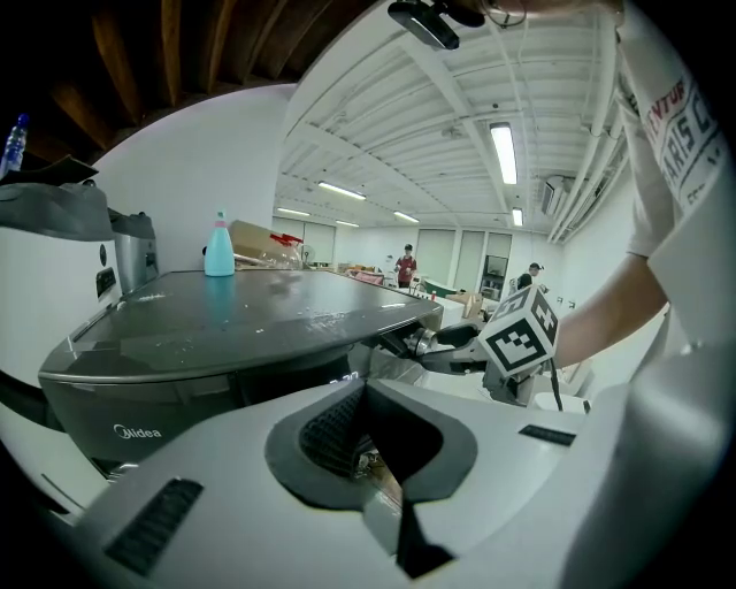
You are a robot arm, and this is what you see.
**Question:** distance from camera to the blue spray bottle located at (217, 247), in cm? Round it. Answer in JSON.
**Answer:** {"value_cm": 37}

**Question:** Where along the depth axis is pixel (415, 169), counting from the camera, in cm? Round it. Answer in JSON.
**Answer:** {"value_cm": 262}

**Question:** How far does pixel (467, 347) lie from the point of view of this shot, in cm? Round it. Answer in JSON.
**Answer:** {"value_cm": 22}

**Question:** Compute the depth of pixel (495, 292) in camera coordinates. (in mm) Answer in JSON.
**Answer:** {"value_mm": 4134}

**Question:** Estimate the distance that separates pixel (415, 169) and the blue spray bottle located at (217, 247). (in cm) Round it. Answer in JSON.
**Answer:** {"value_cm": 333}

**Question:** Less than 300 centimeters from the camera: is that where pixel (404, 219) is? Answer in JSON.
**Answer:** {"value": false}

